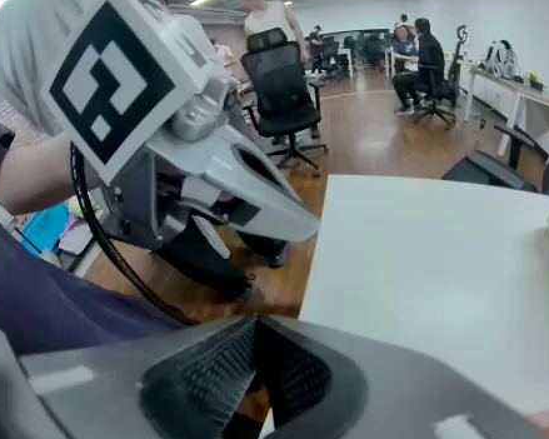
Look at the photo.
Q1. Say which is more distant from the camera: the spot at [190, 186] or the spot at [111, 134]. Format: JSON
A1. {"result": "spot at [190, 186]"}

Q2. Judging from the image, how far is the spot at [234, 225] from the spot at [190, 186]? (Unit: cm) No need to be exact. Format: JSON
A2. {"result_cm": 4}

Q3. Range to the spot at [353, 314]? (Unit: cm) No need to be exact. Format: JSON
A3. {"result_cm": 20}

Q4. So is the spot at [161, 342] further from the camera than 3 cm, would you say? Format: JSON
A4. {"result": true}

Q5. What is the distance between the camera and the spot at [263, 220]? (Unit: cm) No need to be exact. Format: JSON
A5. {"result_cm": 13}

Q6. Does the spot at [375, 279] lie beyond 9 cm of the camera? Format: JSON
A6. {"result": true}

